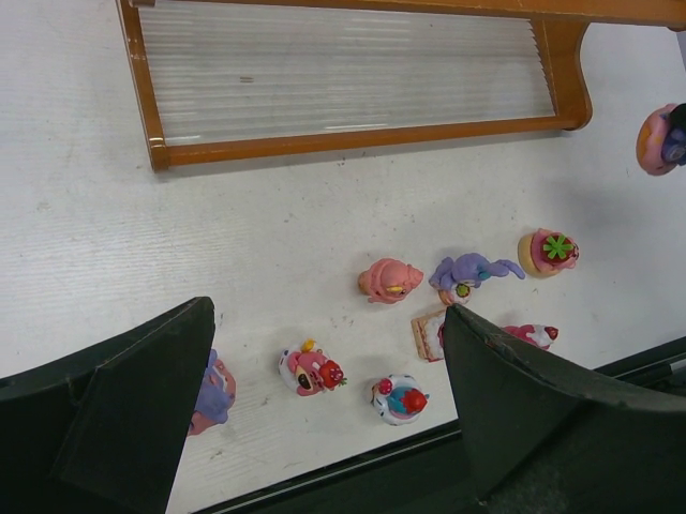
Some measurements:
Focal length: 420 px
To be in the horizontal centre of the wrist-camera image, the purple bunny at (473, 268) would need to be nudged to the left.
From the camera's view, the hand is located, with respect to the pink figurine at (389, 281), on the left.
